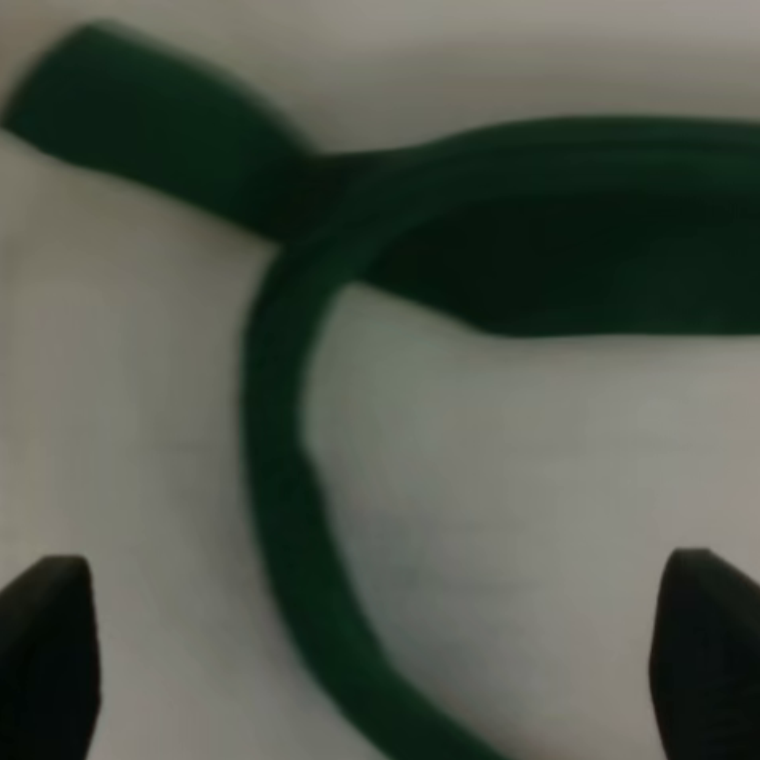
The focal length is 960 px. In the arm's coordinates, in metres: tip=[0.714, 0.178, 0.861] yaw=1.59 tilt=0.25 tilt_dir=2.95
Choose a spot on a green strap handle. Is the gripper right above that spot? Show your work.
Green strap handle: pixel (566, 227)
Going straight down, the gripper lands at: (336, 431)
Error right in the image ≈ 0.053 m
Error up in the image ≈ 0.050 m
Image right, in the arm's axes = (cos(yaw), sin(yaw)) = (cos(1.59), sin(1.59)) = (-0.019, 1.000)
Image up, in the arm's axes = (-sin(yaw), cos(yaw)) = (-1.000, -0.019)
Move = error right · image right + error up · image up = 0.053 · (-0.019, 1.000) + 0.050 · (-1.000, -0.019) = (-0.051, 0.052) m
Goal = tip + move = (0.714, 0.178) + (-0.051, 0.052) = (0.663, 0.230) m
Length of the move = √((-0.051)² + 0.052²) = 0.073 m
Lined up (within 0.02 m)? 0.073 ≥ 0.02, so no
